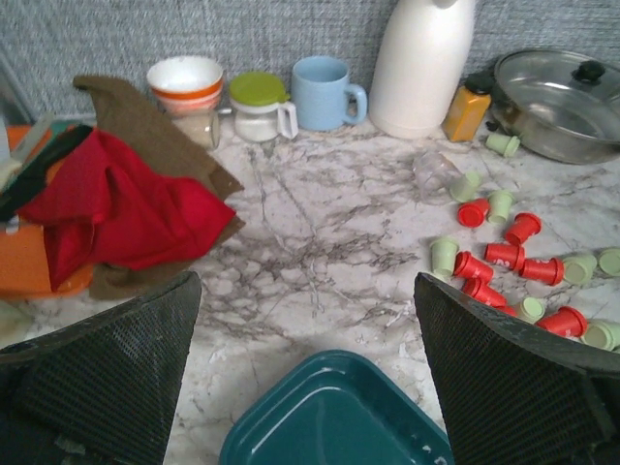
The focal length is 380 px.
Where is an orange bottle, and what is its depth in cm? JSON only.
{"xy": [470, 106], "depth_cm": 58.9}
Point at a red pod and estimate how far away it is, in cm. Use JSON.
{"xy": [468, 266], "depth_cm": 45.6}
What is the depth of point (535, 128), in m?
0.599
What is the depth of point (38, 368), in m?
0.065
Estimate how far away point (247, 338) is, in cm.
41.7
